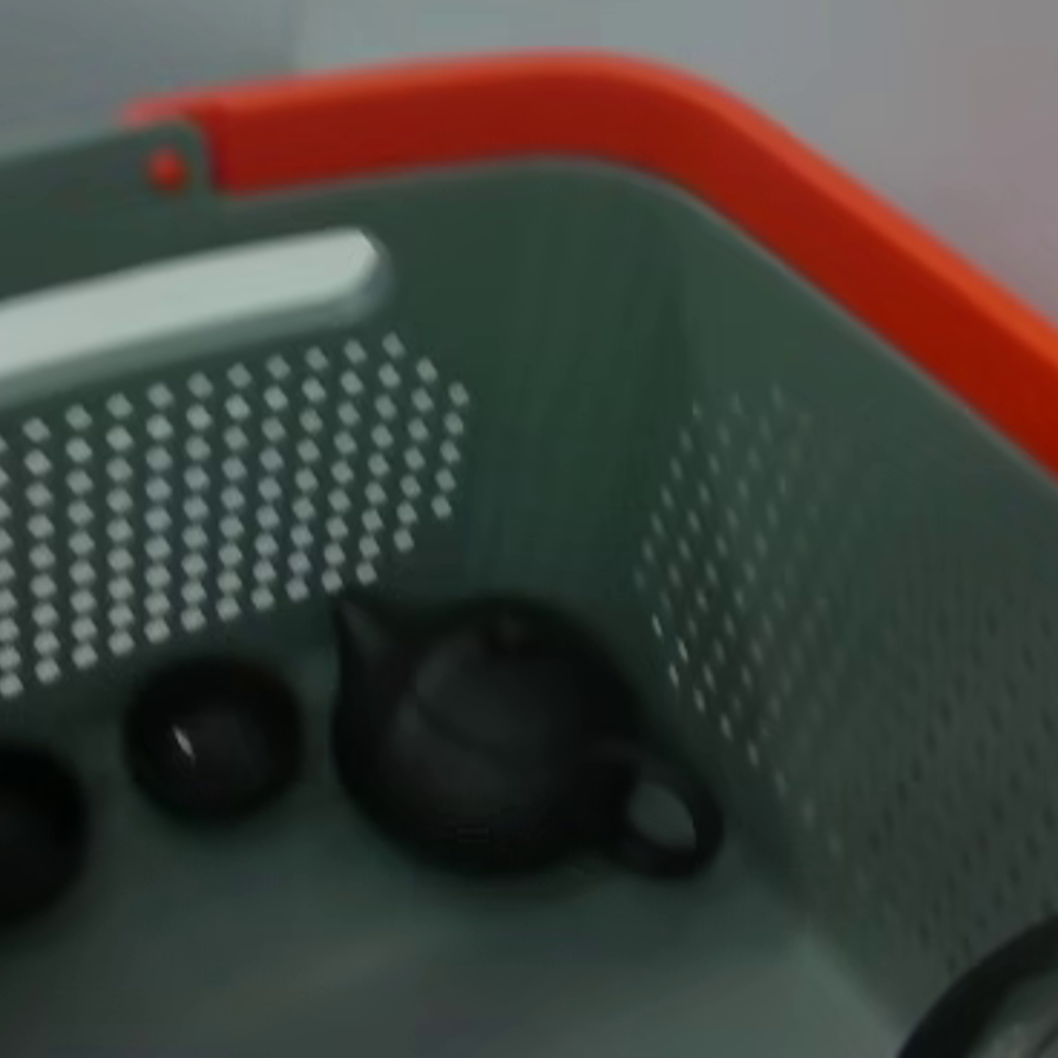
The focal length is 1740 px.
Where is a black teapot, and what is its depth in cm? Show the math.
Location: (490, 748)
Opposite edges: (527, 870), (532, 603)
Apparent size = √((532 − 527)² + (870 − 603)²) = 267 px
Real size ≈ 6.7 cm
Distance = focal length × real size / apparent size = 1740 × 6.7 / 267 = 43.7 cm
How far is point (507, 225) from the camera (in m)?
0.425
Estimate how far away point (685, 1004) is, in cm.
43.6
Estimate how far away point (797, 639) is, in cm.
42.0
